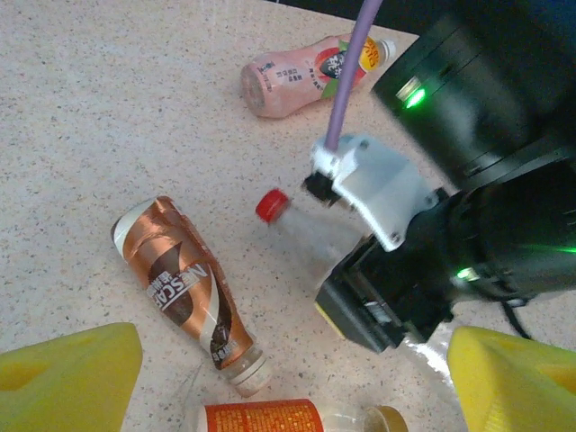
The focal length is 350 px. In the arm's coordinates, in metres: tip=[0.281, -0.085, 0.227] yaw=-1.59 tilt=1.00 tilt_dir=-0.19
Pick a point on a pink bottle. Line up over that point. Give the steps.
Pink bottle: pixel (283, 81)
Going straight down, the gripper lands at: (224, 387)
Gap right in the picture ≈ 0.028 m
Gap up in the picture ≈ 0.292 m
Picture right, in the arm's axes = (cos(yaw), sin(yaw)) = (cos(-1.59), sin(-1.59)) = (-0.019, -1.000)
Picture up, in the arm's axes = (-sin(yaw), cos(yaw)) = (1.000, -0.019)
Move = gap right * picture right + gap up * picture up = 0.028 * (-0.019, -1.000) + 0.292 * (1.000, -0.019) = (0.291, -0.034) m
Target = tip + move = (0.281, -0.085) + (0.291, -0.034) = (0.572, -0.119) m
Length of the move = sqrt(0.291^2 + (-0.034)^2) = 0.293 m
Lined up before moving (within 0.02 m)? 0.293 >= 0.02, so no
